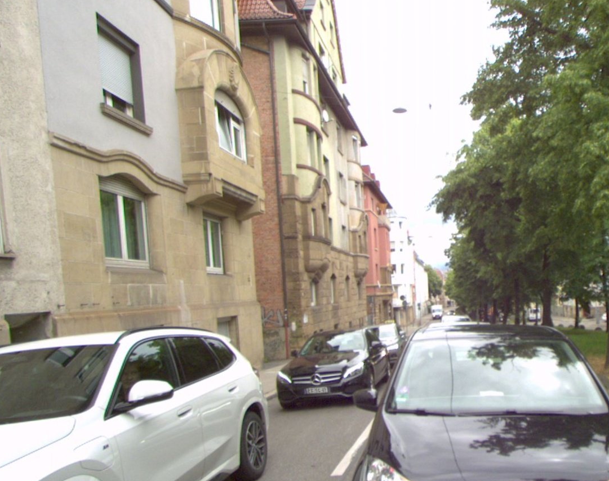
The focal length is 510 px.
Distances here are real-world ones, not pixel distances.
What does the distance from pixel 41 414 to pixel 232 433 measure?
1.50 metres

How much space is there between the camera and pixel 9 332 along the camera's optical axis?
9510 mm

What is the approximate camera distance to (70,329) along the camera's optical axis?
395 inches

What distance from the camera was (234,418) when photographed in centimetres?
499

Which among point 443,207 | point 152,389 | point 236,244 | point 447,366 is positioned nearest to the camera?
point 447,366

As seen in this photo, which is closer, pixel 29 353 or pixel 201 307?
pixel 29 353

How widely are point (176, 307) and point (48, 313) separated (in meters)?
3.94

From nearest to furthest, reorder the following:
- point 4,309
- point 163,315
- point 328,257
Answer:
point 4,309
point 163,315
point 328,257

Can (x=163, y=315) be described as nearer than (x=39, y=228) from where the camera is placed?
No

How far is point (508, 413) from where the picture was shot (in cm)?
357

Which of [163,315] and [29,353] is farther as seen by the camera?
[163,315]

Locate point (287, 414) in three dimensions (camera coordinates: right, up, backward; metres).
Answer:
(-0.28, -3.31, -9.84)

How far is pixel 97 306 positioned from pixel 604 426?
9909 millimetres

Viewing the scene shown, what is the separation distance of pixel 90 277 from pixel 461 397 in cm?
850

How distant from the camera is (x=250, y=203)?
17.0 meters

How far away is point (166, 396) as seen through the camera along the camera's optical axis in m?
4.38

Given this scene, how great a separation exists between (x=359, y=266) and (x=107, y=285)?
84.1 ft

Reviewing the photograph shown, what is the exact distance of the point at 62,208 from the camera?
1045cm

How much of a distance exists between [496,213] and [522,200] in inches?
80.9

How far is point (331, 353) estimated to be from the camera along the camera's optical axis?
11.7 m

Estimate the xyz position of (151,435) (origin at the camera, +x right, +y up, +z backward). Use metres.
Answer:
(-1.03, -1.37, -3.82)

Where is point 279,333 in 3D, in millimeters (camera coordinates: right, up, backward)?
(-937, -4081, -23253)

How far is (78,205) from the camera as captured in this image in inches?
428
